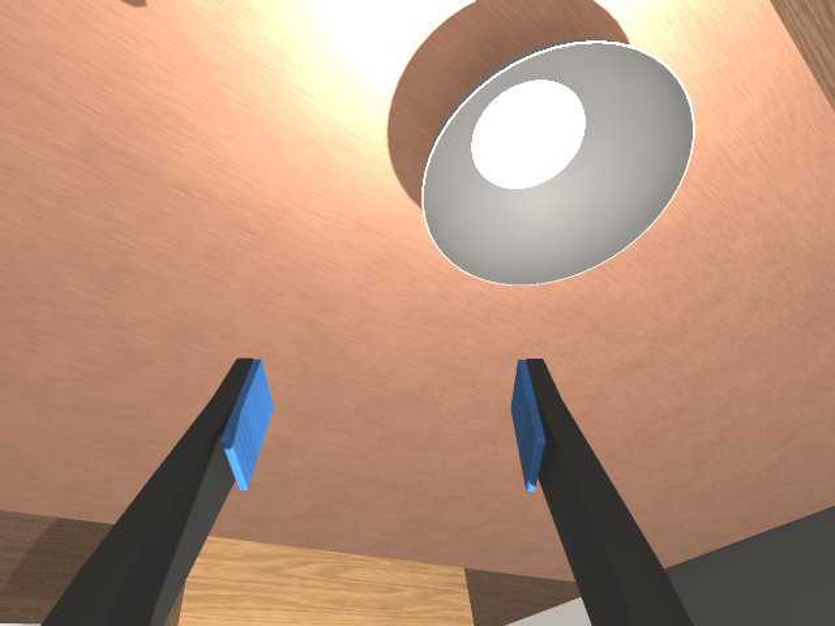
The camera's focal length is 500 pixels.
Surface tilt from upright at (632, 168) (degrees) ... 36
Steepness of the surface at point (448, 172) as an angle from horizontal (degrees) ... 49
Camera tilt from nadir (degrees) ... 47
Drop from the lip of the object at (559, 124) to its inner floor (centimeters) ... 8
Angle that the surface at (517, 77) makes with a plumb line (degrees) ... 46
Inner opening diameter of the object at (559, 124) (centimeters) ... 20
